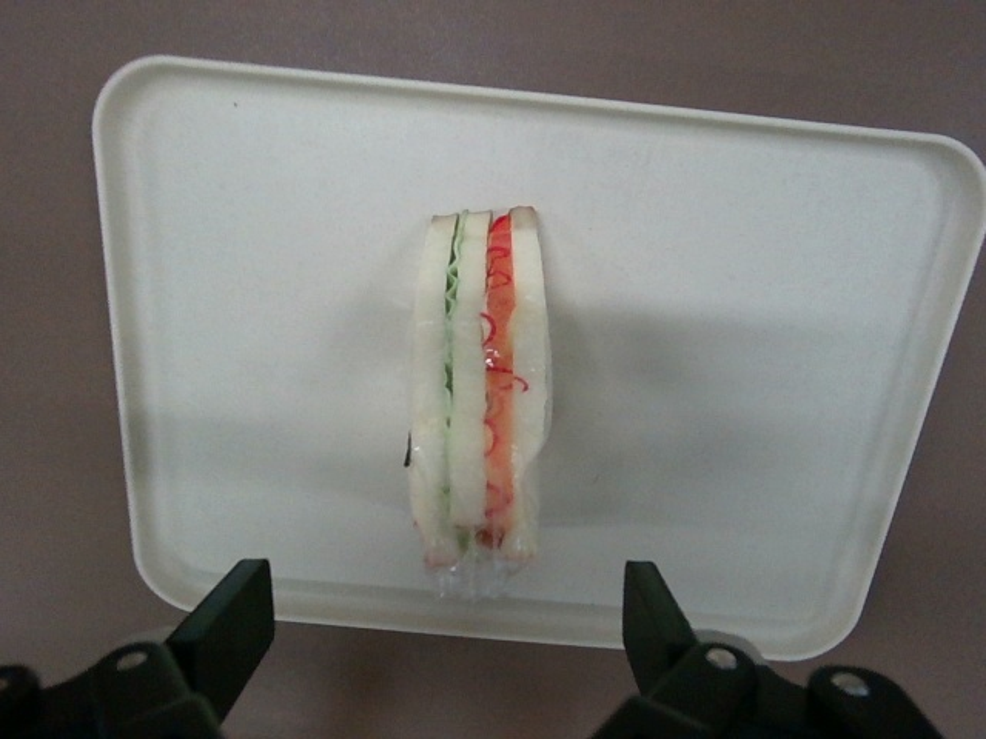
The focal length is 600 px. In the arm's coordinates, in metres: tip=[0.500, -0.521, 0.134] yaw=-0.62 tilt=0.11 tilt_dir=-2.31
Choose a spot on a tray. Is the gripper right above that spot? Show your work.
Tray: pixel (758, 276)
Going straight down, the gripper lands at: (461, 504)
Error right in the image ≈ 0.131 m
Error up in the image ≈ 0.065 m
Image right, in the arm's axes = (cos(yaw), sin(yaw)) = (cos(-0.62), sin(-0.62)) = (0.814, -0.581)
Image up, in the arm's axes = (-sin(yaw), cos(yaw)) = (0.581, 0.814)
Move = error right × image right + error up × image up = 0.131 × (0.814, -0.581) + 0.065 × (0.581, 0.814) = (0.144, -0.023) m
New position = tip + move = (0.500, -0.521) + (0.144, -0.023) = (0.644, -0.544) m
Distance to move = √(0.144² + (-0.023)²) = 0.146 m
Lined up (within 0.02 m)? 0.146 ≥ 0.02, so no
